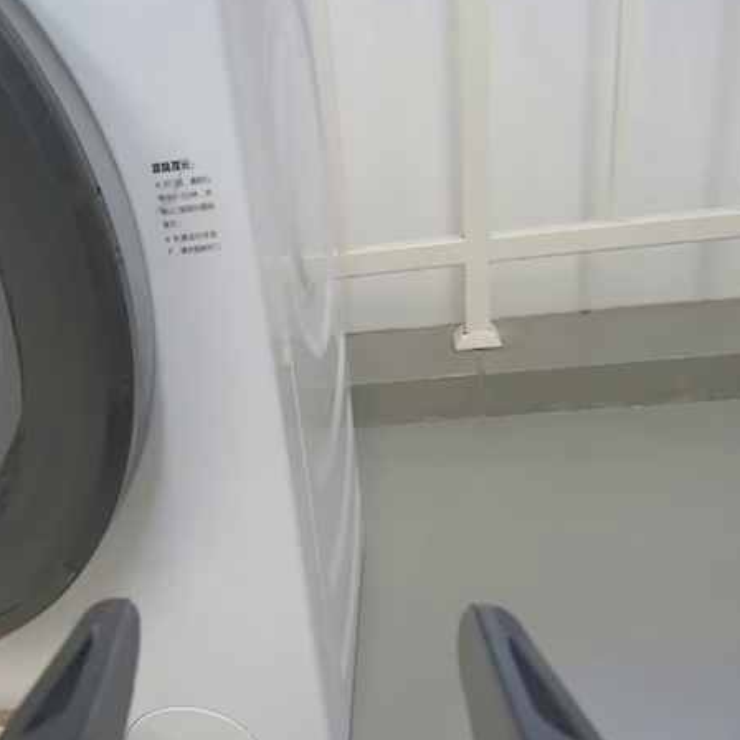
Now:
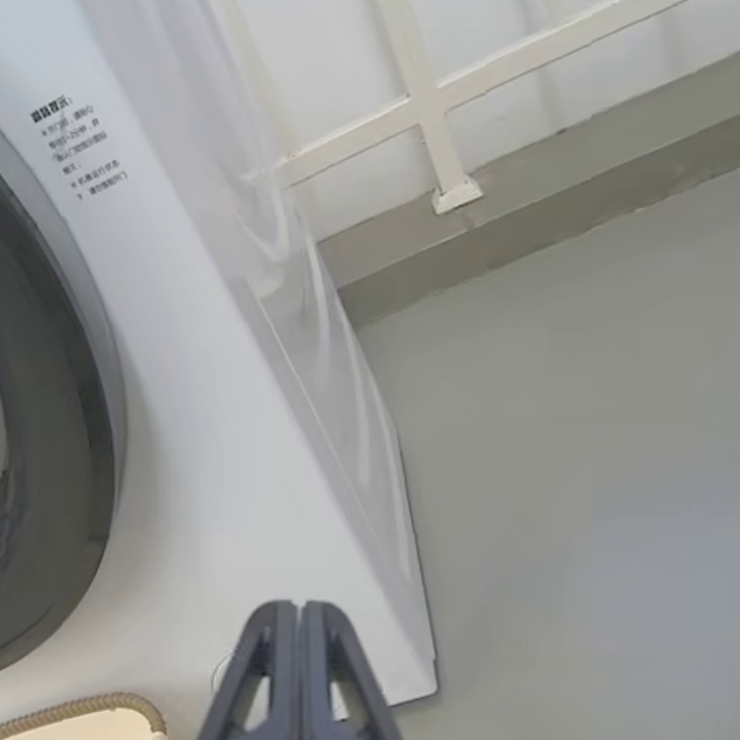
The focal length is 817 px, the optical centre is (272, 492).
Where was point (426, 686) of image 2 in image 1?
out of view
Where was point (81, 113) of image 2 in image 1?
[198, 179]
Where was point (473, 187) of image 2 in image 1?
[494, 336]
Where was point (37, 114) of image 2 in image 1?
[156, 166]
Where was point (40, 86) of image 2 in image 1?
[167, 141]
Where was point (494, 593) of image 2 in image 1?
[413, 725]
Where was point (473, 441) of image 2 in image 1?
[429, 572]
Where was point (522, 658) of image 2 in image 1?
out of view
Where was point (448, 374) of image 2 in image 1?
[422, 499]
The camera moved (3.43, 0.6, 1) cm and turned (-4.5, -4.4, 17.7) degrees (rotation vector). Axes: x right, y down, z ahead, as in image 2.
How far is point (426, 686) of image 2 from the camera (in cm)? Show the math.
Same point in image 1: out of view, so can't triangulate
Estimated depth ≈ 61.5 cm
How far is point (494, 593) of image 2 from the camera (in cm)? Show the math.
Same point in image 1: (413, 725)
Lens distortion: small
Without the rotation = (413, 725) rotated by (4.5, 4.4, -17.7) degrees = (530, 599)
Disparity in x = 530 - 494 = 36 px
Pixels from centre = 530 - 272 = 258 px
Depth = (focal length × move right - pixels from centre × move ahead) / disparity = (817 × 3.43 - 258 × 1) / 36 = (2802.31 - 258) / 36 = 2544.31 / 36 = 70.7 cm
